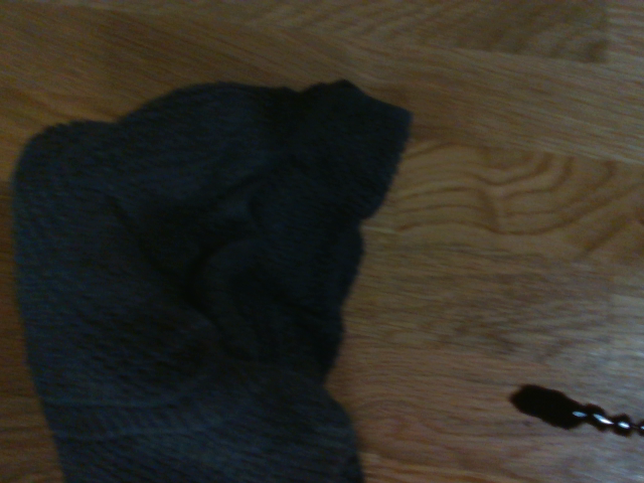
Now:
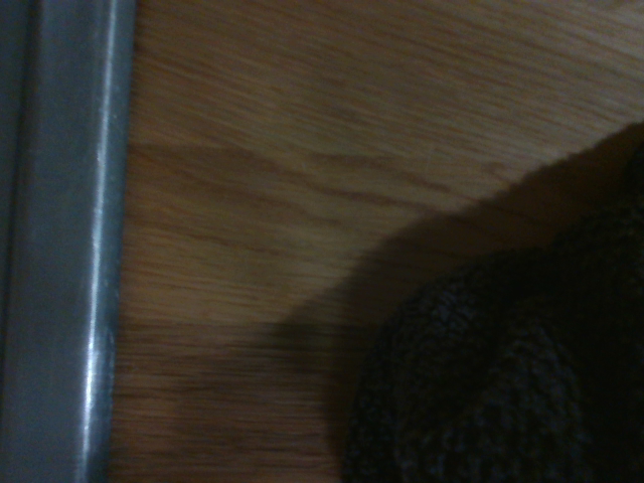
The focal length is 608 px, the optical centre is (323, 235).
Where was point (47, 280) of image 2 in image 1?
out of view
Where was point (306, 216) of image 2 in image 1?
[31, 113]
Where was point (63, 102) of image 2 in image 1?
out of view
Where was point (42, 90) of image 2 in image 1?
out of view
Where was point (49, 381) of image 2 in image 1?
out of view
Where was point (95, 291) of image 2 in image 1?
out of view
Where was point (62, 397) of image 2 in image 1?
out of view
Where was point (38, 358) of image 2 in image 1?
out of view
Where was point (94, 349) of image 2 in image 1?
out of view
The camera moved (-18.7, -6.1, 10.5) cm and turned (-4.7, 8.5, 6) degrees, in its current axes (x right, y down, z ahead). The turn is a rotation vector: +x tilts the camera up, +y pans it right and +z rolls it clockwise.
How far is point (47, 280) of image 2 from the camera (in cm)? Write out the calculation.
Same point in image 1: out of view, so can't triangulate
Estimated depth ≈ 15.6 cm
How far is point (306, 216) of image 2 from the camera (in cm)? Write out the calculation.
Same point in image 1: (31, 113)
Lens distortion: small
With the camera's turn undone = (31, 113) rotated by (4.7, -8.5, -6) degrees = (-112, 86)
Disparity in x = -112 − 306 = -418 px
Pixels from centre = -112 − 323 = -435 px
Depth = (focal length × move right − pixels from centre × move ahead) / disparity = (608 × (-18.7) − (-435) × 10.5) / (-418) = (-11369.6 − (-4567.5)) / (-418) = -6802.1 / (-418) = 16.3 cm
